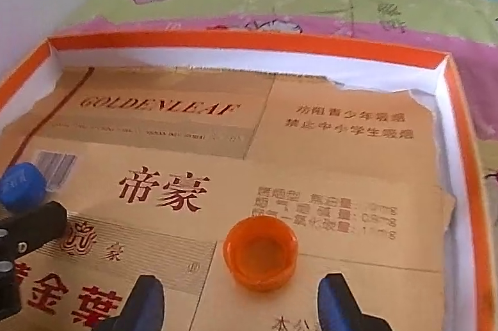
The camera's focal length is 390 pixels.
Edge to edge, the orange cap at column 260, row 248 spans 3.0 cm.
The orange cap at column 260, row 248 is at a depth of 16.4 cm.
